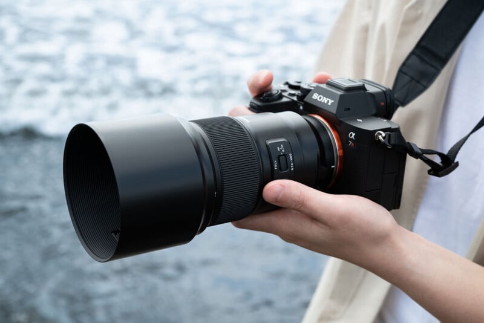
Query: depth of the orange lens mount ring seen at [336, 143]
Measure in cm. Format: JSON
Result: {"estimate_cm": 71.8}
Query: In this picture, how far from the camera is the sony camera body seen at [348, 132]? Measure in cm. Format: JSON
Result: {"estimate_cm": 71.0}
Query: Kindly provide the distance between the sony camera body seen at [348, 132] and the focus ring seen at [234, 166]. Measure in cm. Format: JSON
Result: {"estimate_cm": 9.9}
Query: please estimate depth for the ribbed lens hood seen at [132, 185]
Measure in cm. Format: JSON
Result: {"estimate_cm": 60.5}
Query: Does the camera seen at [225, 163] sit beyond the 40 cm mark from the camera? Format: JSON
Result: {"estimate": true}
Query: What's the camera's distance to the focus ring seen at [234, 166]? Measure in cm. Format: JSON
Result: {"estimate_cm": 67.3}
